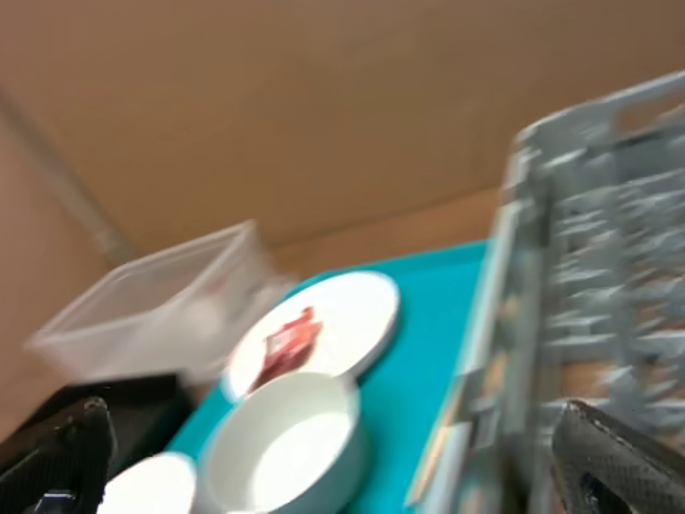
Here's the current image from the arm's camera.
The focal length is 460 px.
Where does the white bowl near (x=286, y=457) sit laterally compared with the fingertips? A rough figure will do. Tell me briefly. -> 4 cm to the left, more or less.
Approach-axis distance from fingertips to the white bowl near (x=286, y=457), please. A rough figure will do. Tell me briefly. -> Approximately 18 cm.
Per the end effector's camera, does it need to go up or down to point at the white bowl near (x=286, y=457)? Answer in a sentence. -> Go down to aim at the white bowl near (x=286, y=457).
